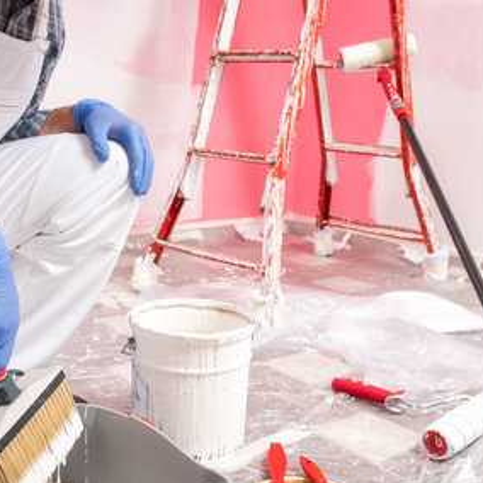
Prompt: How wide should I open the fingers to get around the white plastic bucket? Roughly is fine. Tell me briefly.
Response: Best guess: 0.3 m.

